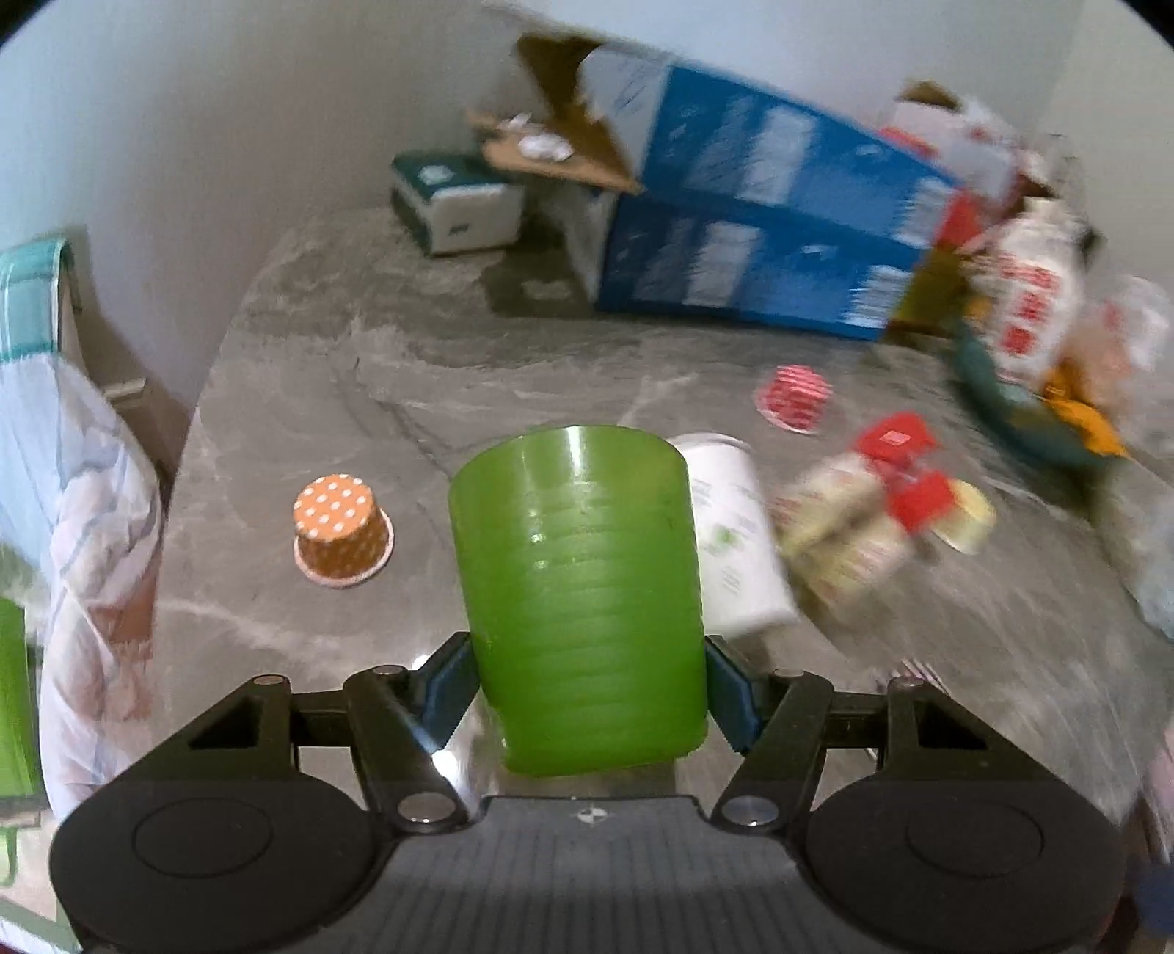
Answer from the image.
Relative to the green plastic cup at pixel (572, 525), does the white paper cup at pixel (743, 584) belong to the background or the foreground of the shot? The background
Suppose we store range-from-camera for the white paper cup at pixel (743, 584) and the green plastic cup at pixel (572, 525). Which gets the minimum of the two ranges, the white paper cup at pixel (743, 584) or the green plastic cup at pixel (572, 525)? The green plastic cup
